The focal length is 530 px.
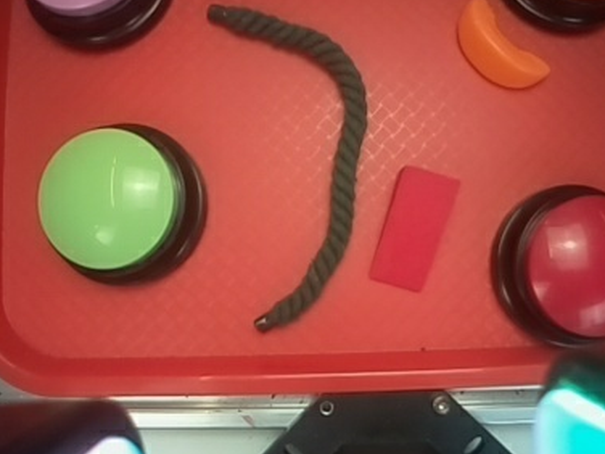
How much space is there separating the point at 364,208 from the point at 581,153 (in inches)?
5.01

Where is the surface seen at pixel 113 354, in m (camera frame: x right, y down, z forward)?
(-0.101, 0.068, 0.285)

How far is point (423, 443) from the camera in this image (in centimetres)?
25.7

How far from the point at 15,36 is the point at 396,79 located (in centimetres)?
21.7

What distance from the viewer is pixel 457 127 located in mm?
290

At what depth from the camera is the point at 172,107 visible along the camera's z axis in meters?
0.297

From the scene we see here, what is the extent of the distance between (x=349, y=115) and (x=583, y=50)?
0.143m

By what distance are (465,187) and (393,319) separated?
0.270ft

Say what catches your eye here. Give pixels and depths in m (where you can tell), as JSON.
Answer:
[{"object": "green button", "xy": [111, 200], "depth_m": 0.259}, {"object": "red button", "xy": [589, 263], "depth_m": 0.249}, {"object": "red wedge", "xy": [414, 227], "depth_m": 0.270}, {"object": "orange crescent", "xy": [497, 49], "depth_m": 0.281}, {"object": "dark green rope", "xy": [338, 155]}, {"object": "red tray", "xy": [0, 317], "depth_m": 0.286}]

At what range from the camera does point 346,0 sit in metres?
0.301

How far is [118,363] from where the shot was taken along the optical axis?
0.924ft

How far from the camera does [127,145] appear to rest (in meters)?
0.263

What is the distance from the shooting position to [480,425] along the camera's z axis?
26.0 centimetres

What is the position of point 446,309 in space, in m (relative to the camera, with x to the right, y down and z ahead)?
(0.077, 0.045, 0.280)

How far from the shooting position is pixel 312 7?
0.301 meters
